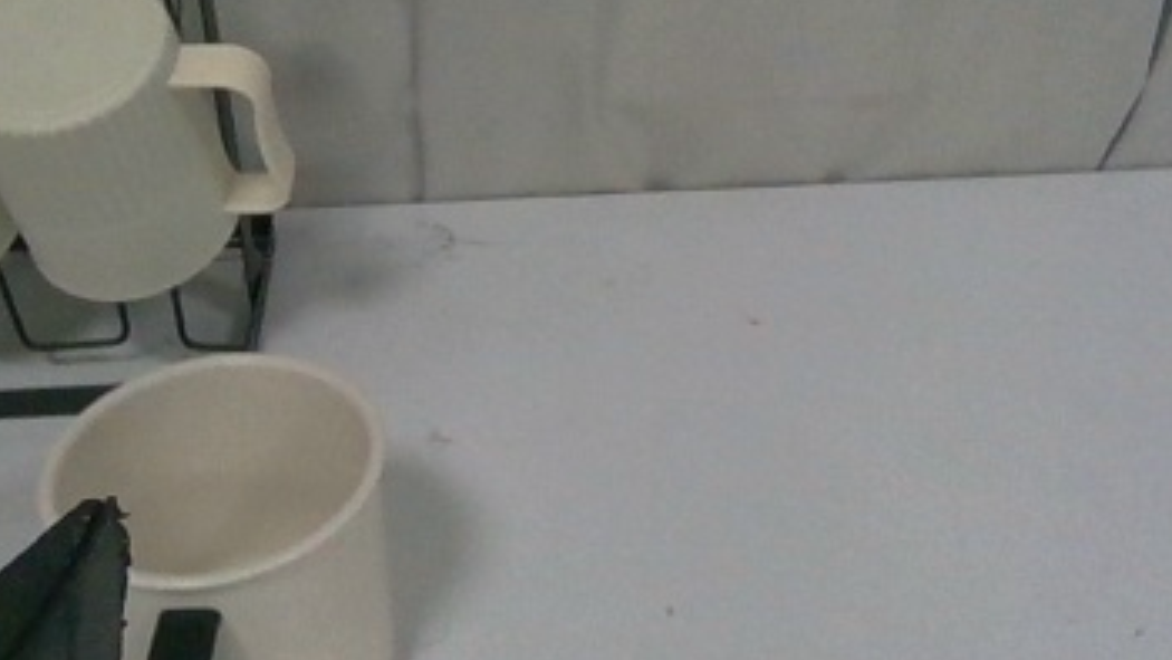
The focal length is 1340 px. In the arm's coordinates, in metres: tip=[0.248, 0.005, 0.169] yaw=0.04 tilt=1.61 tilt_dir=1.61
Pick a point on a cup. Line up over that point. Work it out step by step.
Cup: at (242, 460)
Going straight down, the gripper lands: below the picture
Error right in the picture: about -0.098 m
Error up in the picture: about 0.256 m
Picture right, in the arm's axes = (cos(yaw), sin(yaw)) = (cos(0.04), sin(0.04)) = (0.999, 0.040)
Picture up, in the arm's axes = (-sin(yaw), cos(yaw)) = (-0.040, 0.999)
Move = error right * picture right + error up * picture up = -0.098 * (0.999, 0.040) + 0.256 * (-0.040, 0.999) = (-0.108, 0.252) m
Target = tip + move = (0.248, 0.005) + (-0.108, 0.252) = (0.140, 0.257) m
Distance to move = sqrt((-0.108)^2 + 0.252^2) = 0.274 m
Already lined up (within 0.02 m)? 0.274 >= 0.02, so no
